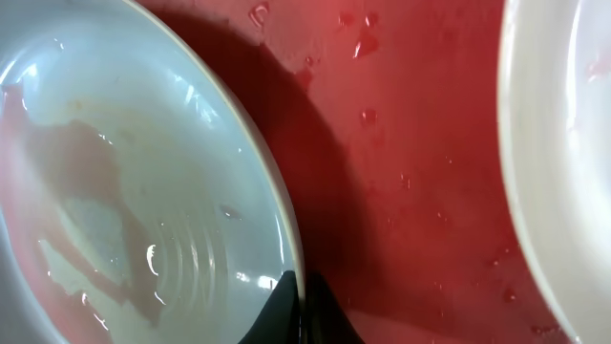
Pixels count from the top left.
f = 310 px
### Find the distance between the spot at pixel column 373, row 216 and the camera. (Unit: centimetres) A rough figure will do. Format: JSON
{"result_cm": 9}

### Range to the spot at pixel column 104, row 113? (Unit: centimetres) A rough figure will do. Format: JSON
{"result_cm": 11}

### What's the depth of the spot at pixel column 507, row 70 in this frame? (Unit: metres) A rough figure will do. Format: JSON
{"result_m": 0.07}

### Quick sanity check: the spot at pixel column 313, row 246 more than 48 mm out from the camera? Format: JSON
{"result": true}

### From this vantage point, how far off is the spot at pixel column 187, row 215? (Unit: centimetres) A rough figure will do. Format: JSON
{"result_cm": 10}

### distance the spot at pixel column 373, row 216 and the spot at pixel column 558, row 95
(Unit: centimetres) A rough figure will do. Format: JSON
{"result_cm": 5}

